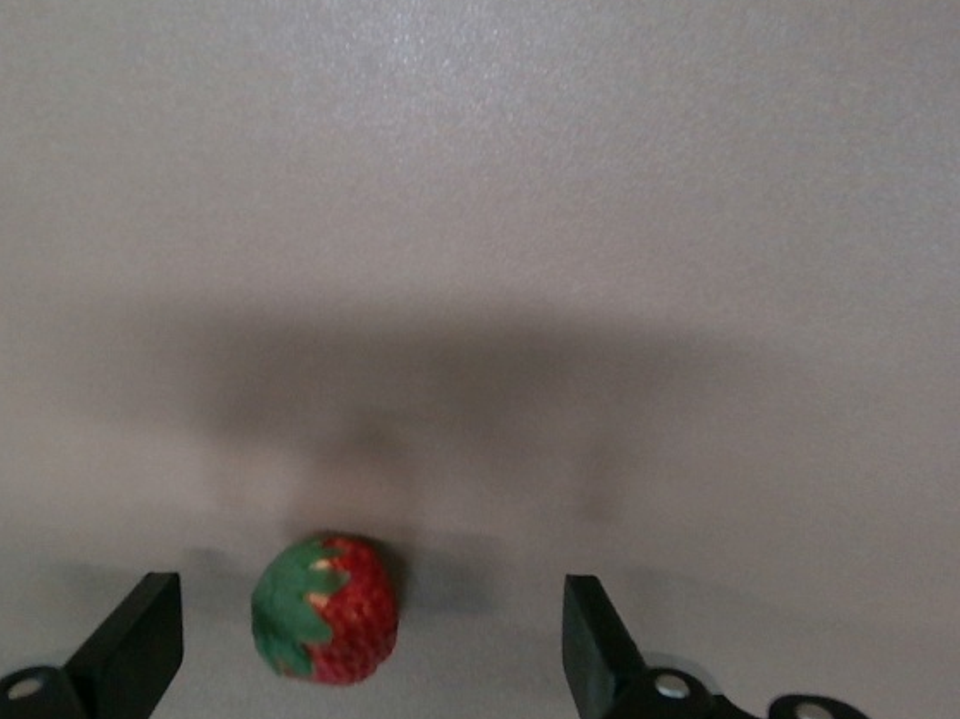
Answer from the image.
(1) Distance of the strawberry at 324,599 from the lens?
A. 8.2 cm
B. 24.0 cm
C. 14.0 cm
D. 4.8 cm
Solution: C.
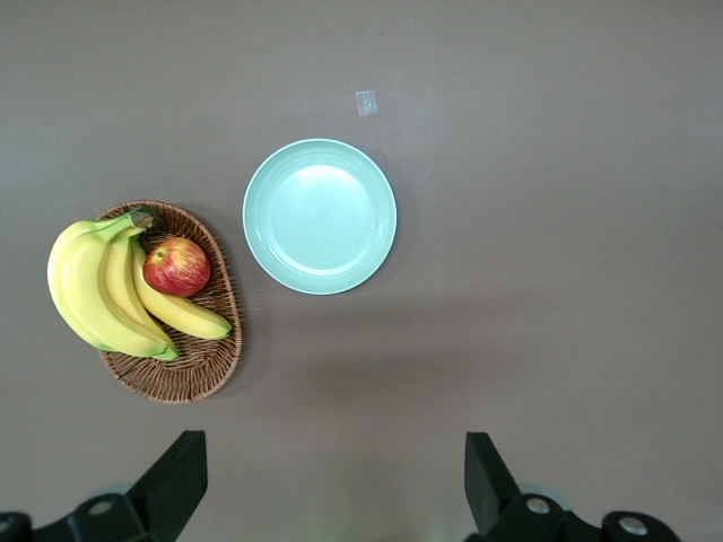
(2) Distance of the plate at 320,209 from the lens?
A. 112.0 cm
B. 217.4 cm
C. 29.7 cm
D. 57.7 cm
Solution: D.
